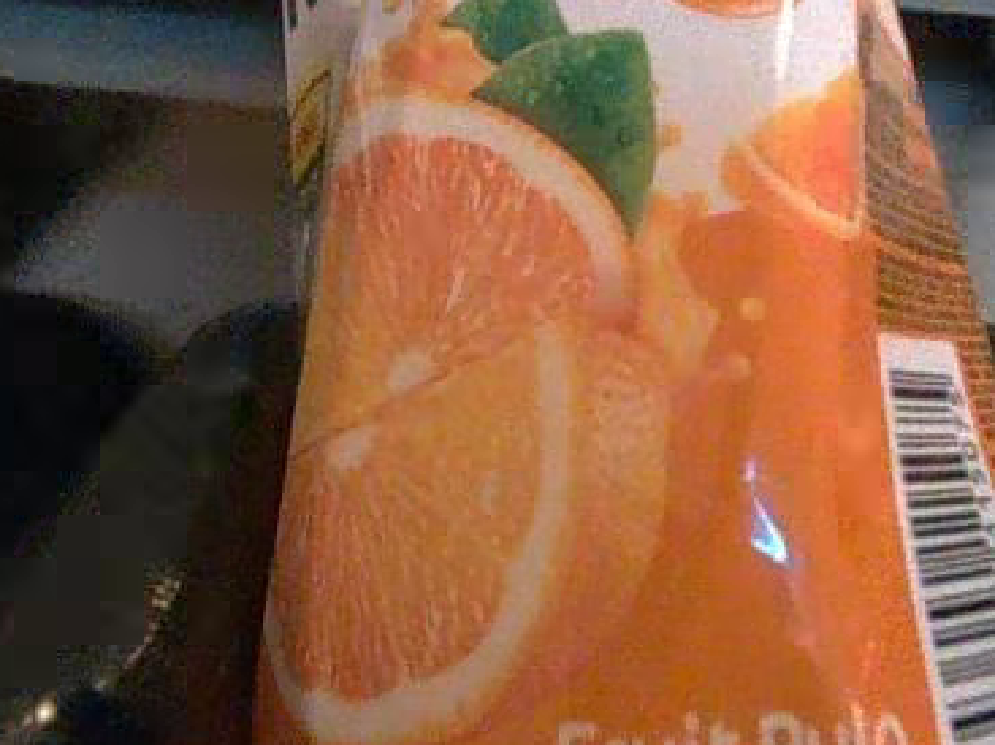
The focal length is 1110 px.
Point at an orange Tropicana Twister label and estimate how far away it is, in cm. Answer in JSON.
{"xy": [657, 608], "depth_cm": 5.7}
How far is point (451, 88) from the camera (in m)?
0.067
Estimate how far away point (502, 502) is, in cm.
6.0
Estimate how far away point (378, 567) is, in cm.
6.1
